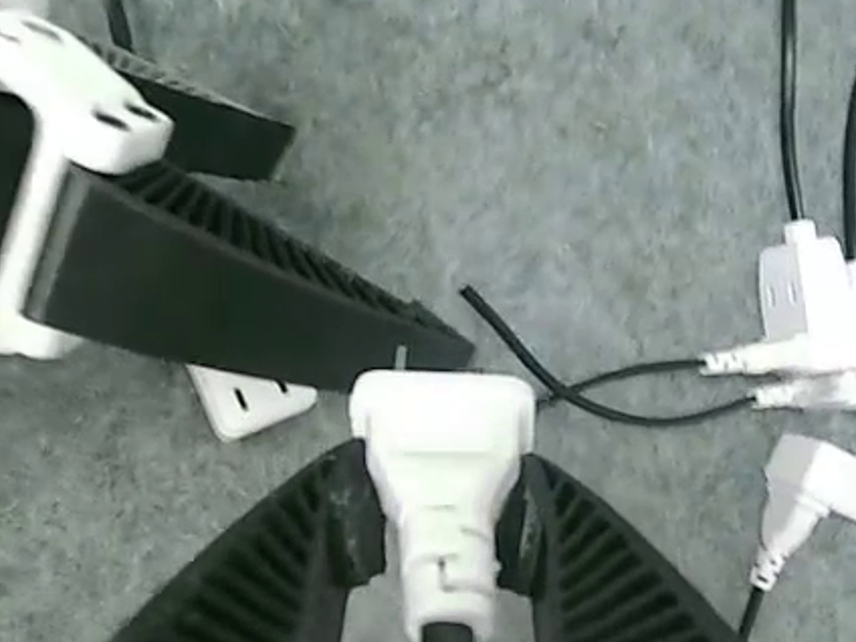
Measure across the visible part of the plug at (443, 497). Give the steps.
True size ≈ 3.4 cm
Endpoints: (443, 372), (443, 622)
Size in the image = 622 − 372 = 250 px
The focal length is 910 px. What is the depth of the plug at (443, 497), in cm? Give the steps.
Depth = focal length × true size ÷ size in the image = 910 × 3.4 ÷ 250 = 12.4 cm
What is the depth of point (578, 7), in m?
0.324
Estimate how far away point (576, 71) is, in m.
0.323
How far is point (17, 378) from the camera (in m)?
0.257
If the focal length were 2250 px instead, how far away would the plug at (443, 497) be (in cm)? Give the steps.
Depth = focal length × true size ÷ size in the image = 2250 × 3.4 ÷ 250 = 30.6 cm
